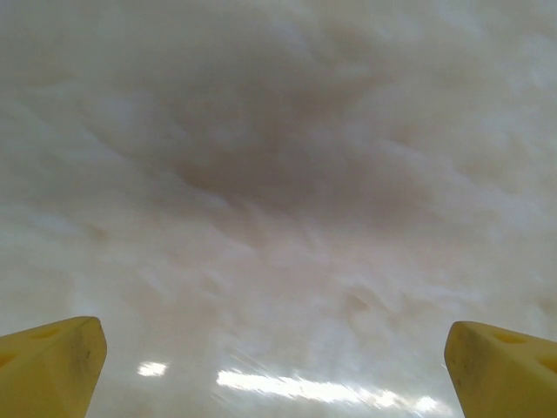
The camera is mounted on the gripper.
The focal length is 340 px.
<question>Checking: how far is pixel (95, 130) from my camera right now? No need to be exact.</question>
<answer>15cm.</answer>
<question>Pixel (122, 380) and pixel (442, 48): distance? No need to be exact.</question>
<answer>21cm.</answer>
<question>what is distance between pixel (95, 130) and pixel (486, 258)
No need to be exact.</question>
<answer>19cm.</answer>
